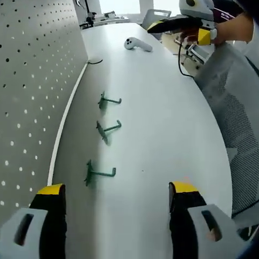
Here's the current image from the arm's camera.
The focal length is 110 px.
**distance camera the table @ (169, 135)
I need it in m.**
Somewhere near 0.20 meters.

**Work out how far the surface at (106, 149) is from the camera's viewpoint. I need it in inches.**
Roughly 7 inches.

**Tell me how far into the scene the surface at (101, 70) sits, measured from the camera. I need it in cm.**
The surface at (101, 70) sits about 32 centimeters away.

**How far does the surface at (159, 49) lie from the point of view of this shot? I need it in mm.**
It's 428 millimeters away.

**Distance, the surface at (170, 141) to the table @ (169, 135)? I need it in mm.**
~13 millimeters

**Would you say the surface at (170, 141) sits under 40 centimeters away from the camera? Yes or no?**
yes

